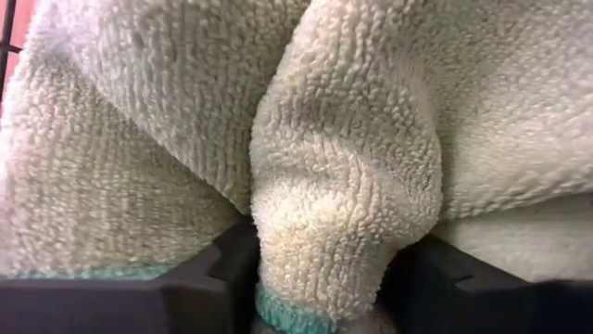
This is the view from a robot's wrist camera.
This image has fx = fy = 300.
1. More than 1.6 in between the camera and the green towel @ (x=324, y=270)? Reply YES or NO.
YES
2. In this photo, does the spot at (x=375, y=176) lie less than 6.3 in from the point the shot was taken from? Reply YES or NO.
YES
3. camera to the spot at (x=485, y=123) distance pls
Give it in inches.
2.9 in
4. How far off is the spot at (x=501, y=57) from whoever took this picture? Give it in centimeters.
6.8 cm
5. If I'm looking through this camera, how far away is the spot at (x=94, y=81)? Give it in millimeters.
70 mm
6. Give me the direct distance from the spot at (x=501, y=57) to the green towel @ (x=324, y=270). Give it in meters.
0.062 m
